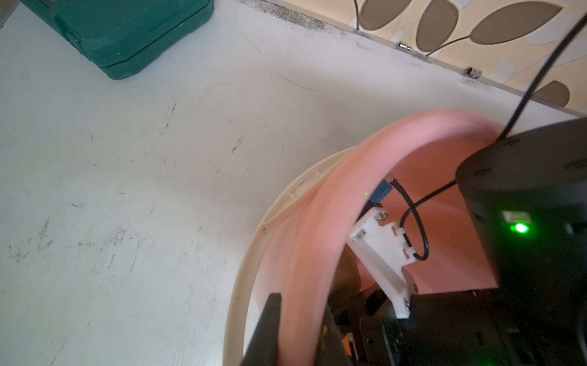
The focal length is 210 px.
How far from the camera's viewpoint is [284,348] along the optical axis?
0.223ft

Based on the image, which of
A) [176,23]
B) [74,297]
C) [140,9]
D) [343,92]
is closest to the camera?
[74,297]

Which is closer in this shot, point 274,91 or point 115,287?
point 115,287

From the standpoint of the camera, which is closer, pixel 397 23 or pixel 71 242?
pixel 71 242

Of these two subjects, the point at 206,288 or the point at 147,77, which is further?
the point at 147,77

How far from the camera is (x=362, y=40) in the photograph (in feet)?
1.311

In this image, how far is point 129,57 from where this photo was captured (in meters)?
0.270

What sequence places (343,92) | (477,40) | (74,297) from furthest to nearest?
1. (477,40)
2. (343,92)
3. (74,297)

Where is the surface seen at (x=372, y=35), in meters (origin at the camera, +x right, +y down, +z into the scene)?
(0.154, -0.271, 0.417)

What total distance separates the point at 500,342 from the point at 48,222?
0.396 m

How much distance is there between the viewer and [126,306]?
0.228m

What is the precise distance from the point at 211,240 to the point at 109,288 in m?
0.109

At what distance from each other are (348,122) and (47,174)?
0.389 m

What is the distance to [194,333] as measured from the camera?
9.20 inches

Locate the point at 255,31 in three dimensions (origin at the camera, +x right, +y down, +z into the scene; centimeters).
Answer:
(-6.2, -23.6, 35.6)

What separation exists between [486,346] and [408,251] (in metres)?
0.060

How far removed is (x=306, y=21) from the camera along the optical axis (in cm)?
38.4

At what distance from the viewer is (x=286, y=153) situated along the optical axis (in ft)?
1.017

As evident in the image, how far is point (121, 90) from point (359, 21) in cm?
41.8

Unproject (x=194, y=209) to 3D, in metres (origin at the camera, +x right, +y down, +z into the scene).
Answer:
(-0.122, 0.031, 0.266)

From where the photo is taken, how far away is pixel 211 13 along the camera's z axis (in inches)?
13.39

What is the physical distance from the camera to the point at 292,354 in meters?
0.066

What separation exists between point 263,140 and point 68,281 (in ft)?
0.844
